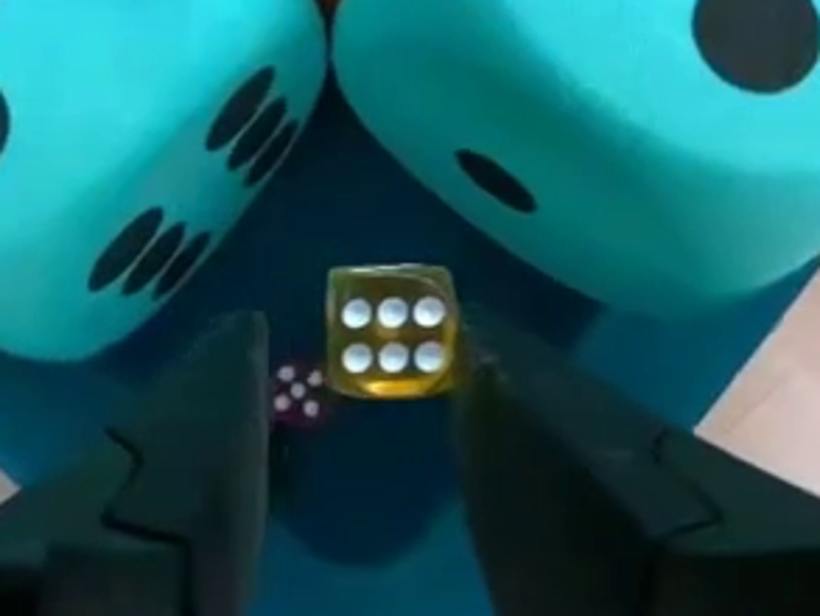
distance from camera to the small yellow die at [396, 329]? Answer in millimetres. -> About 105 millimetres.
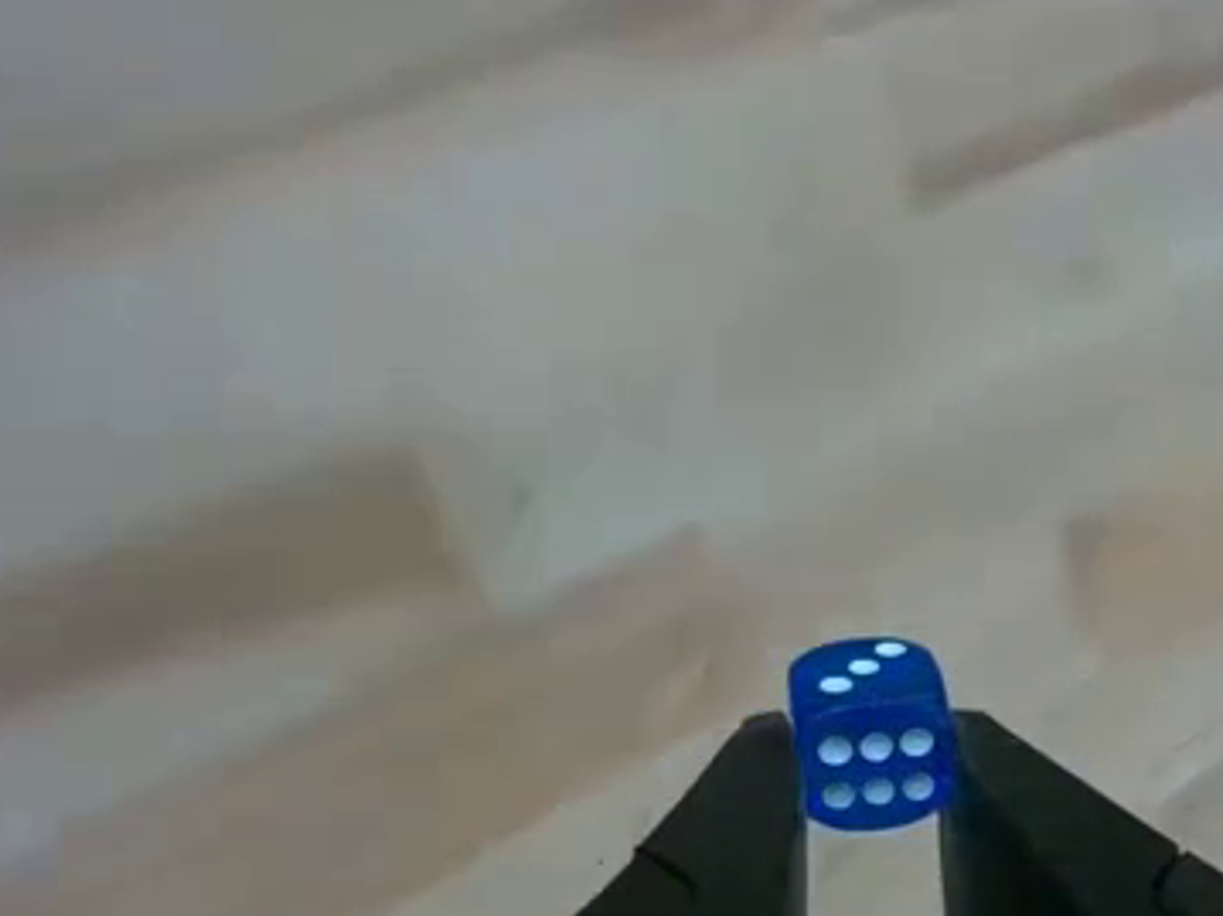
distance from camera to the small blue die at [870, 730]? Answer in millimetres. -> About 99 millimetres.
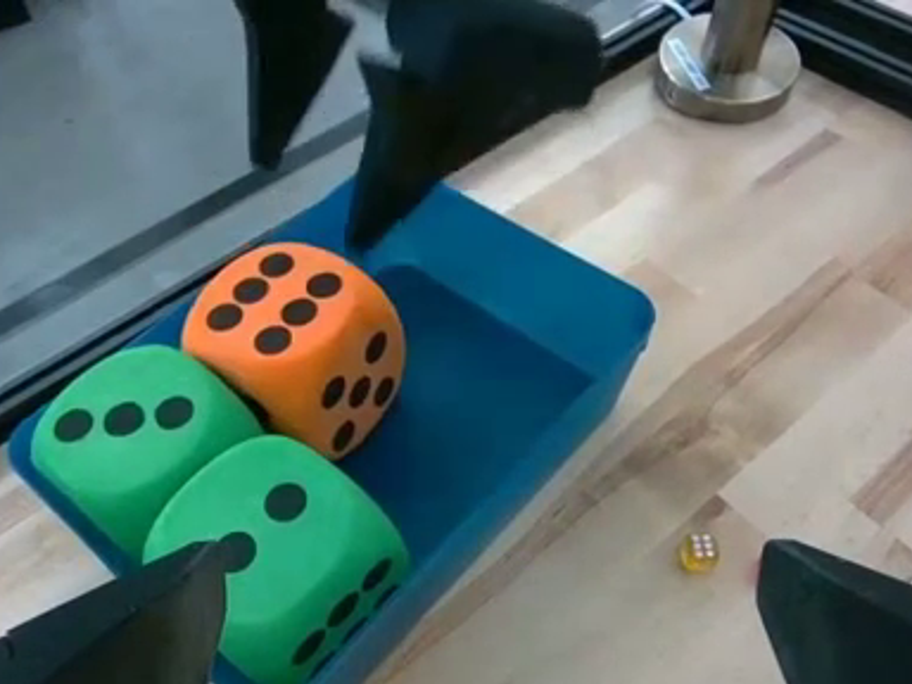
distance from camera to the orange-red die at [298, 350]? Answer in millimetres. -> About 335 millimetres.
